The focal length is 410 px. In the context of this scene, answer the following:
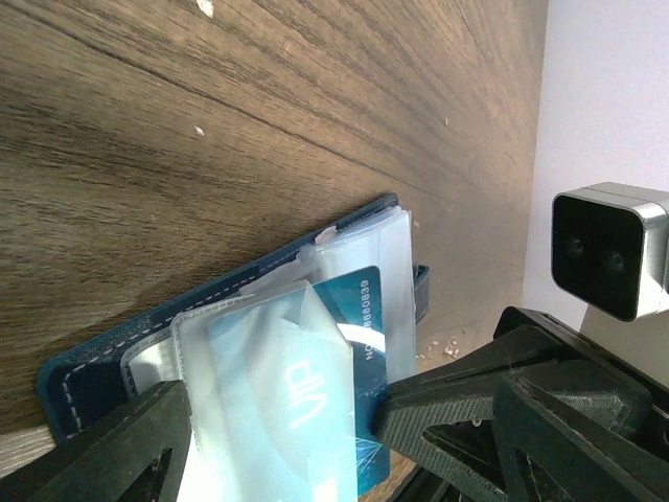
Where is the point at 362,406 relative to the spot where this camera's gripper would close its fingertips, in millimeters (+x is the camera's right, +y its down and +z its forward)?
(7, 15, 39)

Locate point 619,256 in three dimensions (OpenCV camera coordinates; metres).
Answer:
(0.097, 0.001, 0.140)

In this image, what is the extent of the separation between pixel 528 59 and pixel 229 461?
1.857ft

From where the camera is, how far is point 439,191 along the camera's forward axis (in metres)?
0.262

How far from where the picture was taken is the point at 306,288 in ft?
0.366

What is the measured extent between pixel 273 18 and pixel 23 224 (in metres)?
0.089

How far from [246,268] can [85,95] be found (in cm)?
5.6

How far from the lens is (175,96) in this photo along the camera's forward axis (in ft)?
0.312

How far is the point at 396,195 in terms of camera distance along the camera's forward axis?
20.3 centimetres

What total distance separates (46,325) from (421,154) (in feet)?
0.645

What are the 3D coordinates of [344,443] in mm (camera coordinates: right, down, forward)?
(2, 60, 129)

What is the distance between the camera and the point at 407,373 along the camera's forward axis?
7.43 inches

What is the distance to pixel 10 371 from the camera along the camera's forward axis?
72mm

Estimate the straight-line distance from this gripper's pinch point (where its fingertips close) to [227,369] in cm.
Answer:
3.0

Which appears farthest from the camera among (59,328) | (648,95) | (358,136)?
(648,95)

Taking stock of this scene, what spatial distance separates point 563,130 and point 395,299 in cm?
61.8

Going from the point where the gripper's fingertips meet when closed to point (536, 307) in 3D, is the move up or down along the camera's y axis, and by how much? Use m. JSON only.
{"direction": "down", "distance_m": 0.052}

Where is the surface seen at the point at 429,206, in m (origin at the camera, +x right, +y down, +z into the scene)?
(0.054, -0.029, 0.247)

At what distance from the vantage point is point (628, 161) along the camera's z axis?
1.985 ft

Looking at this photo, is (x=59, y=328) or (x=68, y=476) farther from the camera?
(x=59, y=328)

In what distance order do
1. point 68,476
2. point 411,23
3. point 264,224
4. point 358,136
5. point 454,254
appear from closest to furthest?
point 68,476 < point 264,224 < point 358,136 < point 411,23 < point 454,254

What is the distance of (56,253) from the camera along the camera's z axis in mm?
77

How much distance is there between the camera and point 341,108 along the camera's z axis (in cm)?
15.6

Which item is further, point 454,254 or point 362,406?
point 454,254

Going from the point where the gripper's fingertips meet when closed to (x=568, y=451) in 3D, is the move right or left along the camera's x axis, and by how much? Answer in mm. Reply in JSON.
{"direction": "right", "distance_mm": 36}

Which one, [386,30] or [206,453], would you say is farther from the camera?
[386,30]

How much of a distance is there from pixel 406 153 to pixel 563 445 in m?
0.169
